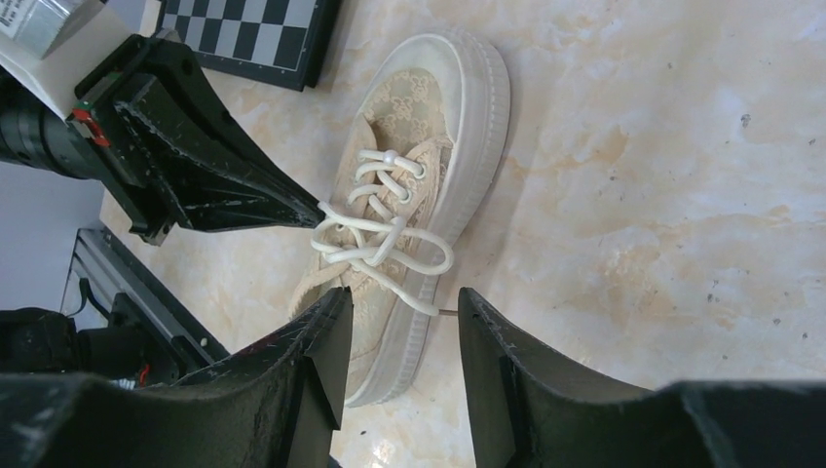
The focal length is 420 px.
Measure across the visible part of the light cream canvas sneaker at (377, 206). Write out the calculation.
True span ~ 8.3 cm
Endpoints: (334, 189), (456, 238)
Span in pixels = sqrt((456 - 334)**2 + (238 - 189)**2) = 131 px
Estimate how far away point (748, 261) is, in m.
0.187
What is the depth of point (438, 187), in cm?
23.4
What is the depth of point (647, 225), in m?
0.212
